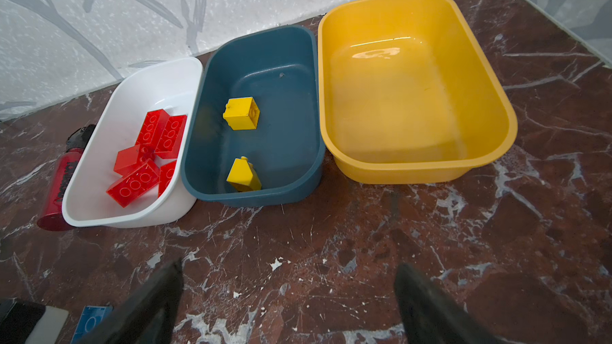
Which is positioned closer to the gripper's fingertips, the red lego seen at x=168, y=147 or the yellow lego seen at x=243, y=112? yellow lego
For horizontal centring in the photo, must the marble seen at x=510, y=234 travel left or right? left
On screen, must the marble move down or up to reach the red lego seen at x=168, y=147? up
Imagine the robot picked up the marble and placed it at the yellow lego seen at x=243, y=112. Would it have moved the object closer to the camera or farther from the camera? farther
